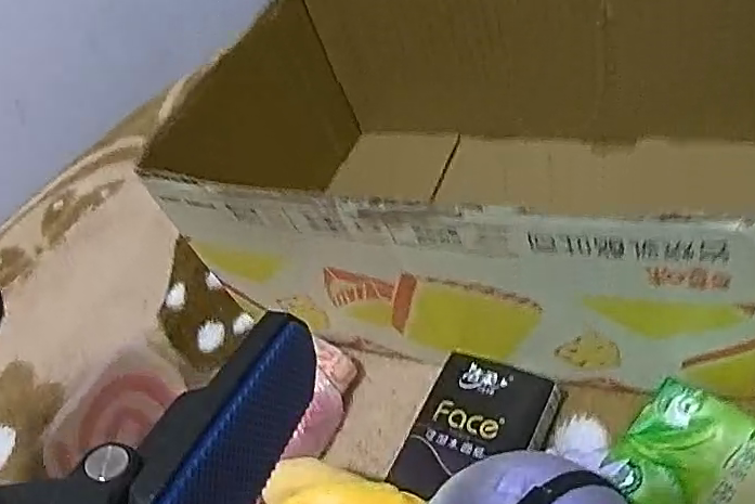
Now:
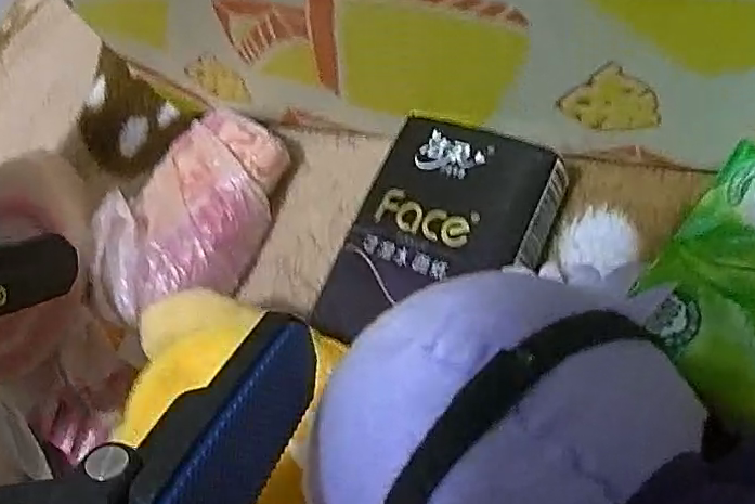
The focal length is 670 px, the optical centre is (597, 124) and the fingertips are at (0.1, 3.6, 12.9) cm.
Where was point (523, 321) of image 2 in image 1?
[545, 473]
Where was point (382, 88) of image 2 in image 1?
[435, 333]
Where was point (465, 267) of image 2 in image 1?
[496, 450]
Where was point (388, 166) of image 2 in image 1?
[439, 385]
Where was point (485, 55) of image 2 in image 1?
[511, 322]
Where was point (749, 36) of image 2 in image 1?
[671, 320]
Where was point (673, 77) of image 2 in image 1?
[628, 338]
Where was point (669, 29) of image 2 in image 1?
[625, 315]
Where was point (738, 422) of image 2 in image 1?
out of view
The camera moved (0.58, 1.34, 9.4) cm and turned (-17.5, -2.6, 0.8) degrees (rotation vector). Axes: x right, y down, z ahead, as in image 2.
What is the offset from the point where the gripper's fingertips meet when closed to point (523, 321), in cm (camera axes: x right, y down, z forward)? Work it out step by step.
Match in image 1: (545, 473)
Lens distortion: too large to triangulate
Depth ≈ 9.6 cm
Right of the camera = (x - centre x) × depth / focal length = (523 - 597) × 9.6 / 670 = -1.1 cm
Down from the camera = (y - centre y) × depth / focal length = (321 - 124) × 9.6 / 670 = 2.8 cm
Offset = (right, down, depth) - fingertips = (-1.1, 2.8, 9.6) - (0.1, 3.6, 12.9) = (-1.2, -0.8, -3.3) cm
Is that point where the fingertips would close? maybe
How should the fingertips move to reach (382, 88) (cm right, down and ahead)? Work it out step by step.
Match in image 1: (435, 333)
Lens distortion: small
Without the rotation = (435, 333) rotated by (17.5, 2.6, -0.8) degrees = (475, 123)
Shift in x = 475 - 382 = 93 px
Pixels from centre = 475 - 597 = -122 px
Depth = (focal length × move right - pixels from centre × move ahead) / shift = (670 × 0.58 - (-122) × 9.4) / 93 = (388.6 - (-1146.8)) / 93 = 1535.4 / 93 = 16.5 cm
Right of the camera ≈ -5.5 cm
Down from the camera ≈ -0.9 cm
Offset = (right, down, depth) - fingertips = (-5.5, -0.9, 16.5) - (0.1, 3.6, 12.9) = (-5.6, -4.5, 3.6) cm
Is that point where the fingertips would close? no
